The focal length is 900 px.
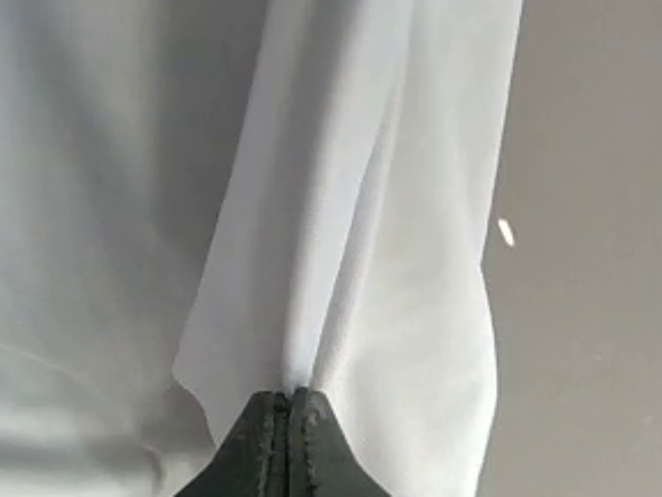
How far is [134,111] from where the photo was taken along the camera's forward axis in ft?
0.593

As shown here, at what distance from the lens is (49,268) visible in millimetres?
179

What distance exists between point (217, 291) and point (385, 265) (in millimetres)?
48

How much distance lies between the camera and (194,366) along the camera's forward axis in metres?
0.190

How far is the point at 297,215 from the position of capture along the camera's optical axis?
6.89 inches

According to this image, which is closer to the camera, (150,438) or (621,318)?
(150,438)

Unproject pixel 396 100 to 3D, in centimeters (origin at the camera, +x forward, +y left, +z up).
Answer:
(20.7, -1.4, 3.3)

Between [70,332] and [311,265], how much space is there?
0.175ft

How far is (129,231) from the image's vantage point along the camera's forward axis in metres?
0.186

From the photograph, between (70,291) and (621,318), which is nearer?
(70,291)

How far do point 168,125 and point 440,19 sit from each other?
0.068 metres

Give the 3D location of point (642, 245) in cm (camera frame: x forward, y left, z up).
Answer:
(25.8, -8.7, 0.1)

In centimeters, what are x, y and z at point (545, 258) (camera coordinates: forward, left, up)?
(24.2, -5.7, -0.3)

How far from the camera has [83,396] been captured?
18.9 cm

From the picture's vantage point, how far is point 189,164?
0.189 m

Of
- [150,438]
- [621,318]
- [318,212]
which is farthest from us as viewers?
[621,318]

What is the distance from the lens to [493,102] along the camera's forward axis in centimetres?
22.2

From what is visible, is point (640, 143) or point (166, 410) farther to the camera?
point (640, 143)

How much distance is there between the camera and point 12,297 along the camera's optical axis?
0.177m

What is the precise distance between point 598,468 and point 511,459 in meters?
0.036

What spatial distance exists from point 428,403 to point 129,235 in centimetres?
9.3

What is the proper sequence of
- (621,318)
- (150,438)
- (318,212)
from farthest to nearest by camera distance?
1. (621,318)
2. (150,438)
3. (318,212)
